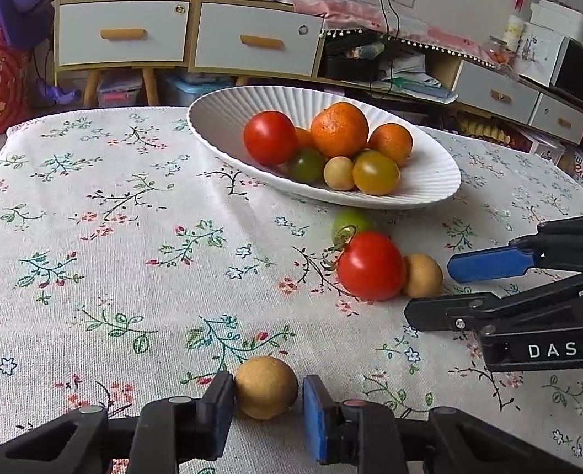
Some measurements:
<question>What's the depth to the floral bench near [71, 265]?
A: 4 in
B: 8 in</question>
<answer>B</answer>
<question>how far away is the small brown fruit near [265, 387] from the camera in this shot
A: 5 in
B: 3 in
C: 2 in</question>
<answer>A</answer>
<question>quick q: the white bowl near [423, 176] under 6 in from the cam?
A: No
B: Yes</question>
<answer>A</answer>
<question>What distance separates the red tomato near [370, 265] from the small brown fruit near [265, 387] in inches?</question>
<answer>4 in.</answer>
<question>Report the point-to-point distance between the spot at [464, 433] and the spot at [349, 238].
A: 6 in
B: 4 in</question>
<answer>A</answer>
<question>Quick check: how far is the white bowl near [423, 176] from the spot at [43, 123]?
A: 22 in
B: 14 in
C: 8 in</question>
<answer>B</answer>
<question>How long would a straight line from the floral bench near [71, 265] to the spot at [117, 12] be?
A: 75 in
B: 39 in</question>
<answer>B</answer>
